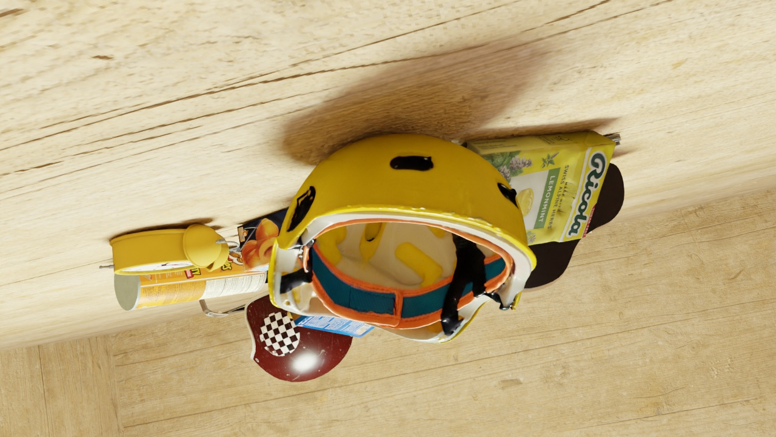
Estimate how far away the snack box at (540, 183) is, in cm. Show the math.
Edge pixels: (464, 142), (617, 142)
Physical size ≈ 16.1 cm
Apparent size = 617 - 464 = 153 px
Focal length ≈ 560 px
Depth = focal length * physical size / apparent size = 560 * 16.1 / 153 = 58.9 cm
